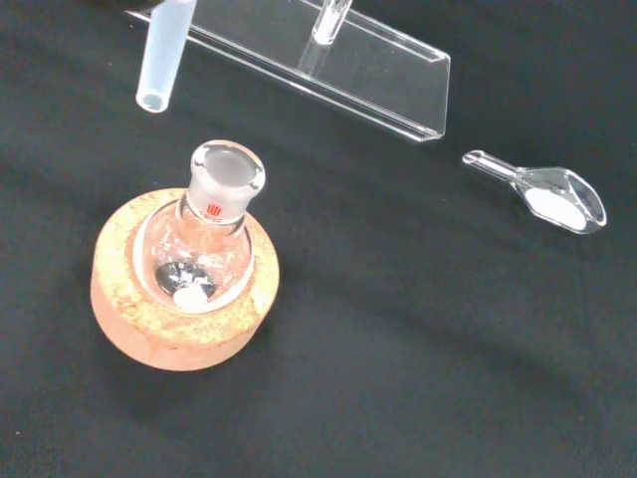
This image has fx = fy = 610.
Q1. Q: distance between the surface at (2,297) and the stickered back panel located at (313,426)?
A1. This image doesn't seem to have a stickered back panel in it.

